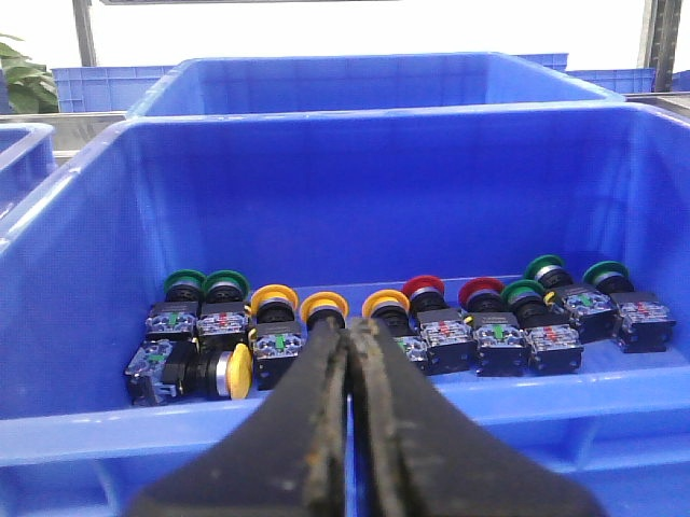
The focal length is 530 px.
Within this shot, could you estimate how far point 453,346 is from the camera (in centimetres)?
37.7

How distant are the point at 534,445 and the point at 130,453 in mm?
132

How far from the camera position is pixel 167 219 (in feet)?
1.42

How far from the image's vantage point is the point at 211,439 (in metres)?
0.15

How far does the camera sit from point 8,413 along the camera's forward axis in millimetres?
215

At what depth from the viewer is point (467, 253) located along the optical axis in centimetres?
48.1

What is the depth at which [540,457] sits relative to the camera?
187mm

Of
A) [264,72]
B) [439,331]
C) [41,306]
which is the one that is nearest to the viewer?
[41,306]

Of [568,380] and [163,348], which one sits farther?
[163,348]

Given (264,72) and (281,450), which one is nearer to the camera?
(281,450)

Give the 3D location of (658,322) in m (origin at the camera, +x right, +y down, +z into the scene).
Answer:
(0.227, 0.064, 0.387)

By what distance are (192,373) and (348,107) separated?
1.602ft

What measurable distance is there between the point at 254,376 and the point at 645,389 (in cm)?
26.5

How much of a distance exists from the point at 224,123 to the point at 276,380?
196 mm

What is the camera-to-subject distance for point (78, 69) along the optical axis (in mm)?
1376

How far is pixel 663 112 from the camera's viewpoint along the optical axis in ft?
1.37

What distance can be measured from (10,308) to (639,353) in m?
0.41

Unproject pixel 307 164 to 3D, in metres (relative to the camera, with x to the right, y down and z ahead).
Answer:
(-0.031, -0.057, 0.427)

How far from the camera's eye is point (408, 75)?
733mm

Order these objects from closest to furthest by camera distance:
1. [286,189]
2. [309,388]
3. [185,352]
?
[309,388], [185,352], [286,189]

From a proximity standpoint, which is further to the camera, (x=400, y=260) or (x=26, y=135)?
(x=400, y=260)

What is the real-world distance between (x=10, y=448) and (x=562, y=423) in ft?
0.56

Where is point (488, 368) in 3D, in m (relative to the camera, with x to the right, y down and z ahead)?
(0.103, 0.096, 0.381)
